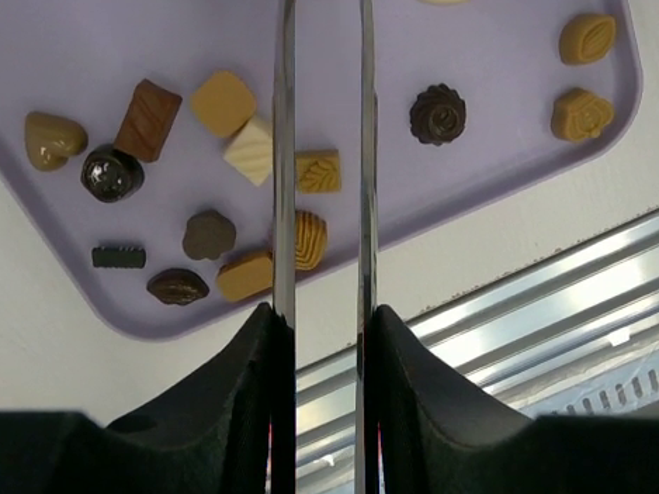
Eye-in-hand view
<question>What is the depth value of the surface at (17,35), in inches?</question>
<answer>10.2</answer>
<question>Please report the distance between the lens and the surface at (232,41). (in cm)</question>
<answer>26.4</answer>
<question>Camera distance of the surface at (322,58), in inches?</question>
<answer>10.6</answer>
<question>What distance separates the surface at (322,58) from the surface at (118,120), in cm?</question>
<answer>10.5</answer>
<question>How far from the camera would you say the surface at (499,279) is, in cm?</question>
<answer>32.2</answer>
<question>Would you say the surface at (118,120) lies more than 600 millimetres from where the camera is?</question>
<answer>No</answer>
